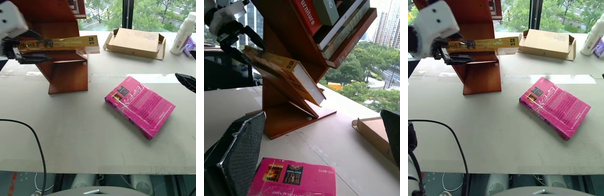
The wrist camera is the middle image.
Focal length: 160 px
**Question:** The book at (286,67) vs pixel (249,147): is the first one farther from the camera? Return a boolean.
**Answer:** True

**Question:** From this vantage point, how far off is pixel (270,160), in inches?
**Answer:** 12.8 inches

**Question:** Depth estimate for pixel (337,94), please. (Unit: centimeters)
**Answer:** 79.2 centimeters

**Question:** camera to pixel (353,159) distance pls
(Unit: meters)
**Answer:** 0.374 meters

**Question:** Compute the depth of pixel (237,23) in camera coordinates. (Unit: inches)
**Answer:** 14.9 inches

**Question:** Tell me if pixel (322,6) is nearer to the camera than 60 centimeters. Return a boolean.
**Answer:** True

